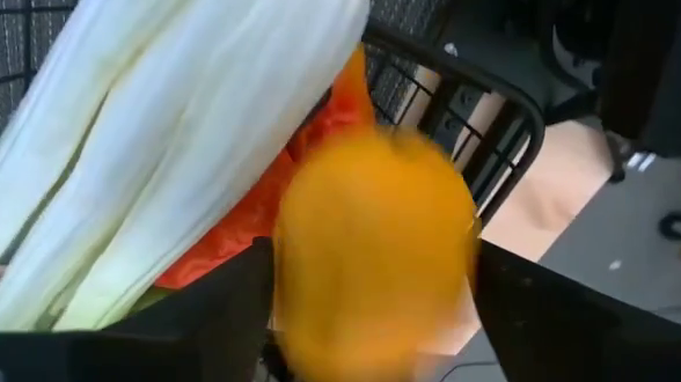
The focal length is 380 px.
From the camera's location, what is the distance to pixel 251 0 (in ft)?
0.236

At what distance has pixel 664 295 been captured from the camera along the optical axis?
1850mm

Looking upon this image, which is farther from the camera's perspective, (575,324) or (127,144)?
(127,144)

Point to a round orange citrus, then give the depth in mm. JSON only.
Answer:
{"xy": [372, 255], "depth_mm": 100}

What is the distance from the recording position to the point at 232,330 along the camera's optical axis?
7.3 centimetres

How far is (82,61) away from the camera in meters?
0.082

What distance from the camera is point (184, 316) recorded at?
62mm

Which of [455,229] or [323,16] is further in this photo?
[455,229]

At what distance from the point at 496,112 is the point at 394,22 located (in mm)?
100

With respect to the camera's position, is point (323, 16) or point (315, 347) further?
point (315, 347)

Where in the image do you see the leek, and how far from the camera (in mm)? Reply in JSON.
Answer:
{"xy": [170, 129], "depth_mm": 86}

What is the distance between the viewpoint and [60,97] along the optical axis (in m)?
0.087

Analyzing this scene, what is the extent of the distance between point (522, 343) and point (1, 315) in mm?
154

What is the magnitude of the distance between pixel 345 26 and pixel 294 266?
61mm

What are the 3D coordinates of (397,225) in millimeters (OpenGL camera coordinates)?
(15, -9, -100)

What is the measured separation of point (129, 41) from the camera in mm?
79

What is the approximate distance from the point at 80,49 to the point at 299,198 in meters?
0.061

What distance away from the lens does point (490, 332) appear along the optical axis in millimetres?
93

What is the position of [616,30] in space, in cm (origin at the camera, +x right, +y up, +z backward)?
(9.5, 5.5, -12.7)
